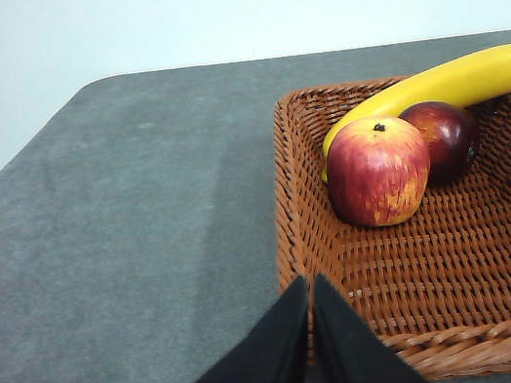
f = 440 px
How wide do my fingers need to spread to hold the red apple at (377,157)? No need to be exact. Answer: about 7 centimetres
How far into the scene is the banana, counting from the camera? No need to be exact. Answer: about 34 centimetres
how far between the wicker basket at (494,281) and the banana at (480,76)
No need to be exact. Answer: about 16 centimetres
